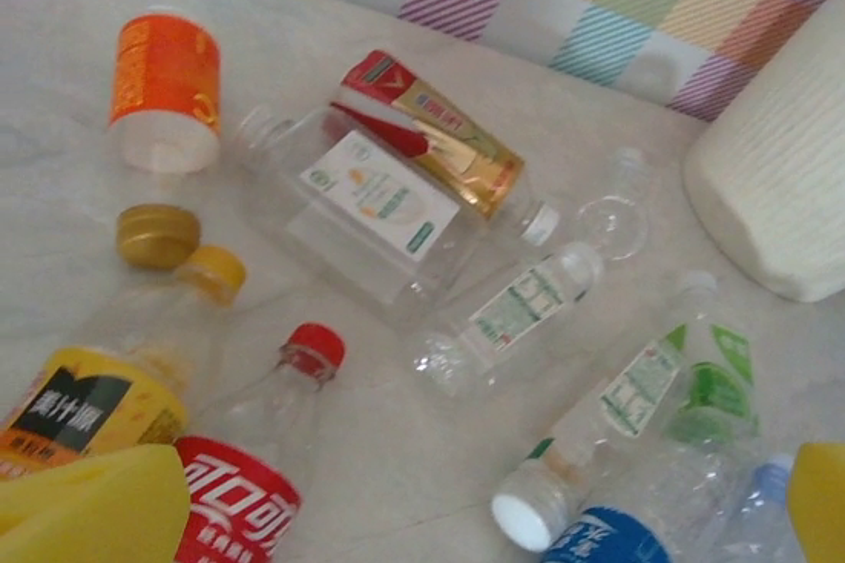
Prompt: If the green label seen at (712, 387) were put where the yellow label seen at (92, 408) is and the yellow label seen at (92, 408) where the green label seen at (712, 387) is, would the yellow label seen at (92, 408) be moving toward the camera?
Response: no

Prompt: If the green label seen at (712, 387) tows the white cap seen at (540, 223) behind it, which way is the pair heading in the image, left or right?
Response: right

Prompt: Would a sideways shift to the camera's right take the gripper away from or toward the green label seen at (712, 387)?
Response: toward

Prompt: If the arm slides the white cap seen at (540, 223) to the right in the image, does that move it away from or toward the white label seen at (368, 201)?
Response: away from

Prompt: If they were exactly equal in size, which would fill less of the frame: the white label seen at (368, 201) or the red label seen at (246, 500)?
Response: the white label

Prompt: Cutting away the image from the bottom up, is the white cap seen at (540, 223) gone before the red label seen at (246, 500)?
Response: no

